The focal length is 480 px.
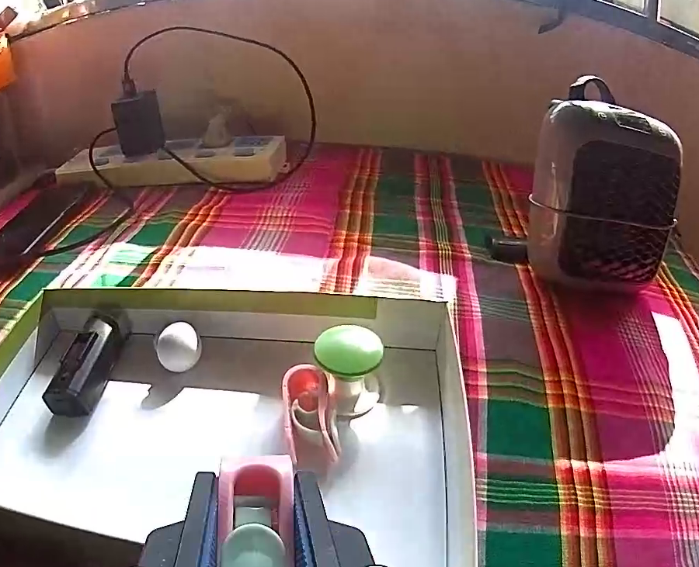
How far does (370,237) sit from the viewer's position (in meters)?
0.373

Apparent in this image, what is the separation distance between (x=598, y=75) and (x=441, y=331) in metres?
0.416

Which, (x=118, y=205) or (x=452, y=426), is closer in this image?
(x=452, y=426)

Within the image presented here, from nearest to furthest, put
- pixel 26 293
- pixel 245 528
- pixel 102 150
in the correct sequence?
pixel 245 528
pixel 26 293
pixel 102 150

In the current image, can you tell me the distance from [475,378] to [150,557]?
21.2 centimetres

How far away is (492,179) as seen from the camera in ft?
1.624

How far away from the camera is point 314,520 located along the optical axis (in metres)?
0.093

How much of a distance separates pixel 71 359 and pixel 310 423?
135 millimetres

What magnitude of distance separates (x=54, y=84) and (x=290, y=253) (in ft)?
1.533

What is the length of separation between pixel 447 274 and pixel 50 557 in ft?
0.986

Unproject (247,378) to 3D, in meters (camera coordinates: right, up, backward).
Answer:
(-0.054, -0.050, -0.245)

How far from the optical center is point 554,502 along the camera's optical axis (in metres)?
0.193

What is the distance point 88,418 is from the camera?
0.217 m

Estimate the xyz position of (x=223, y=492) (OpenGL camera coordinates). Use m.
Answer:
(-0.029, -0.049, -0.102)

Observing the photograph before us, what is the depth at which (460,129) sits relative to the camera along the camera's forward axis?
532 mm

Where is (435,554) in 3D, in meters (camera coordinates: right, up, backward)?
(0.040, -0.108, -0.171)

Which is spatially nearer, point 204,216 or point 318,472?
point 318,472

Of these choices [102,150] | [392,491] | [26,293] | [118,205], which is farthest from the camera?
[102,150]

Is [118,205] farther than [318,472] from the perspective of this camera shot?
Yes

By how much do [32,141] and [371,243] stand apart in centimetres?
53.2

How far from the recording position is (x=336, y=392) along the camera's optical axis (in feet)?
0.734

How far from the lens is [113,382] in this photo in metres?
0.238

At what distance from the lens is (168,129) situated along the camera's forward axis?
56.0 cm
